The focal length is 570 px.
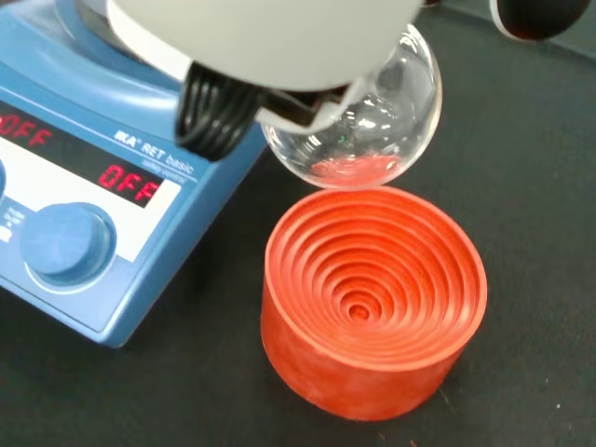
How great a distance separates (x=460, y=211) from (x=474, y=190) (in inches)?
0.82

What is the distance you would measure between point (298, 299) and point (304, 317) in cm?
1.0

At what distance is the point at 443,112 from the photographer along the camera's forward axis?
0.382m

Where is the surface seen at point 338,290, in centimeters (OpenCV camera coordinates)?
(1.8, 3.1, 26.6)

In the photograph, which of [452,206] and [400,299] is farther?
[452,206]

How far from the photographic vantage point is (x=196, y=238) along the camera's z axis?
0.263 metres

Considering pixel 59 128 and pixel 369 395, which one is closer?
pixel 369 395

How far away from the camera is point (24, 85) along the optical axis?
28.0cm

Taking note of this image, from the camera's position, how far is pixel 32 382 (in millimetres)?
245

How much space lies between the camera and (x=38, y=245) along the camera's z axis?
23.6cm

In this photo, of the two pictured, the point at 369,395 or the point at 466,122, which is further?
the point at 466,122

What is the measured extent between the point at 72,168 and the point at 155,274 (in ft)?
0.212

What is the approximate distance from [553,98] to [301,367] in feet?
0.934

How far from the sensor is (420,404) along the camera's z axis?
25.4cm

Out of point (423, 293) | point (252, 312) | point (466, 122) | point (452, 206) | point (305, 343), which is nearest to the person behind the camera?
point (305, 343)

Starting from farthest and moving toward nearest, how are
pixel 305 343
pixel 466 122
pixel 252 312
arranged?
pixel 466 122, pixel 252 312, pixel 305 343

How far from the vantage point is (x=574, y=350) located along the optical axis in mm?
278

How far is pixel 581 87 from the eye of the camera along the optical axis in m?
0.412

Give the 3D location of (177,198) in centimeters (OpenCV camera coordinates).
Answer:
(-5.4, -1.1, 25.1)

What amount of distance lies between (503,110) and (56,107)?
27.9 cm

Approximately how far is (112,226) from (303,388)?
108 millimetres

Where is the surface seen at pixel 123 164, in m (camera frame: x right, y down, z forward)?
(-0.080, -0.027, 0.260)

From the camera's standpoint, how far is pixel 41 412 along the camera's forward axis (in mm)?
238
